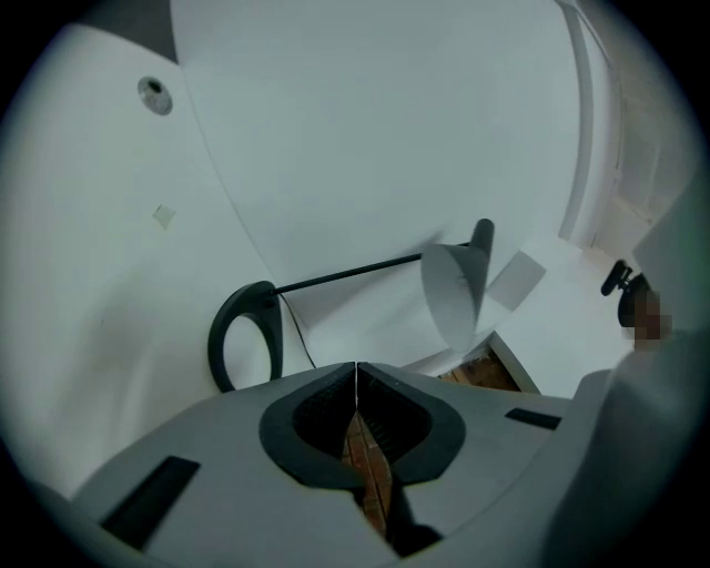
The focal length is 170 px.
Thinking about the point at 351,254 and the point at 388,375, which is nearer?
the point at 388,375

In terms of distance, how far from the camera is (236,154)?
7.73 inches

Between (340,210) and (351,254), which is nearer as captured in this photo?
(340,210)

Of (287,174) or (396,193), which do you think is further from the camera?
(396,193)

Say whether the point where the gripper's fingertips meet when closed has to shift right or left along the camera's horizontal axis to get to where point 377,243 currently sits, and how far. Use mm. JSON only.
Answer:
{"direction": "right", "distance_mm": 43}

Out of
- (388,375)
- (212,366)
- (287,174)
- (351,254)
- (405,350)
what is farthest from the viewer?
(405,350)

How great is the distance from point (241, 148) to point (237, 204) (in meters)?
0.10

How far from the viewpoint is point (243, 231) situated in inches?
10.82

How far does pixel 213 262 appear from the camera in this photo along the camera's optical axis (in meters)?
0.18

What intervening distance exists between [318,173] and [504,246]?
0.62m

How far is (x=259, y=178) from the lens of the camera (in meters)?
0.23

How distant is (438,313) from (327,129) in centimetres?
33.0

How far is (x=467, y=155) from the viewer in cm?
26.8

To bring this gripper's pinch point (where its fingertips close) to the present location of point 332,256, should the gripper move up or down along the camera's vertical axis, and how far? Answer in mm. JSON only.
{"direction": "up", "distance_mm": 108}

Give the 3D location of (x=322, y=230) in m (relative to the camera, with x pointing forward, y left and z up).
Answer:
(0.316, 0.063, 0.102)

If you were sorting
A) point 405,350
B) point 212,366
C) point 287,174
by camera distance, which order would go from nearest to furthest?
1. point 212,366
2. point 287,174
3. point 405,350

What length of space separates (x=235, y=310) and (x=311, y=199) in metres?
0.22

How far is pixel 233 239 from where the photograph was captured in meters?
0.24

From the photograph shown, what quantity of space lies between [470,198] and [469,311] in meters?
0.33

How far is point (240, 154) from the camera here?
19.8 centimetres

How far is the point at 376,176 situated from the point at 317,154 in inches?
4.31

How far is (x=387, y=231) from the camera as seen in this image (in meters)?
0.35

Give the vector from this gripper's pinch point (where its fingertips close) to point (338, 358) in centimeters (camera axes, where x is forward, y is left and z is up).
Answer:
(38.3, 5.7, -18.7)

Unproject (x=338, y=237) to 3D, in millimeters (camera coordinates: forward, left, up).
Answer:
(334, 32, 90)

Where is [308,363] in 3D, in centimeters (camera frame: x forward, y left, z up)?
(38.0, 11.2, -20.1)

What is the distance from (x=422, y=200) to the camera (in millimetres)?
317

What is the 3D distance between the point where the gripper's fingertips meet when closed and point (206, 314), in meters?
0.17
